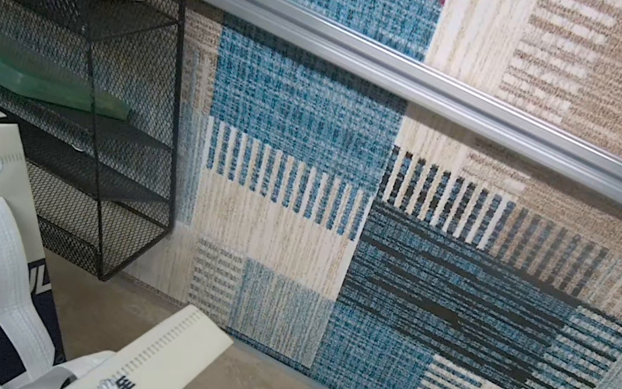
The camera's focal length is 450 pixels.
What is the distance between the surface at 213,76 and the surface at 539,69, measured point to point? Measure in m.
0.345
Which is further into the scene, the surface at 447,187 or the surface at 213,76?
surface at 213,76
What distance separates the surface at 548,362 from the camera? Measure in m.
0.483
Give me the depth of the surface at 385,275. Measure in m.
0.541
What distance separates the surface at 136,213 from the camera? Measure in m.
0.643
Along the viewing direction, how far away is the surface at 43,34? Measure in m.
0.621
